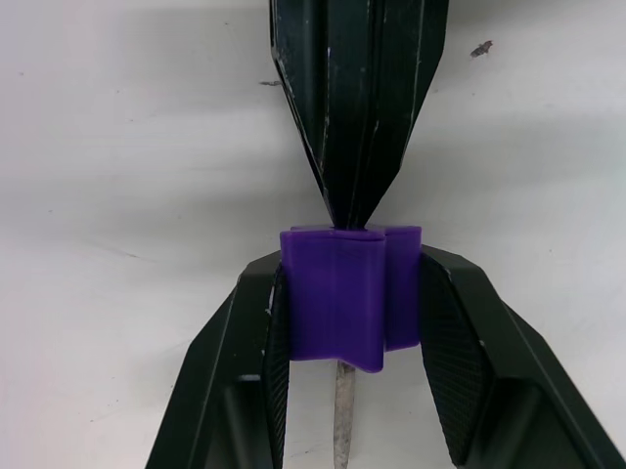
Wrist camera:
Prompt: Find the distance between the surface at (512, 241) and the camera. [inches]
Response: Roughly 4.5 inches from the viewpoint.

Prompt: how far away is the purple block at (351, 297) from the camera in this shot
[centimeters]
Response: Around 8.2 centimeters.

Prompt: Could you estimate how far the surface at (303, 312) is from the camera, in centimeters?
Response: Approximately 8.4 centimeters.

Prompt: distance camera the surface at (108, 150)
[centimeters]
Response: 10.3 centimeters or so.

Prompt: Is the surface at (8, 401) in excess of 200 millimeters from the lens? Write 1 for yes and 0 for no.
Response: 0

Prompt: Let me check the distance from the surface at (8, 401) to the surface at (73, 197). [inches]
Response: Around 2.3 inches, point to point.

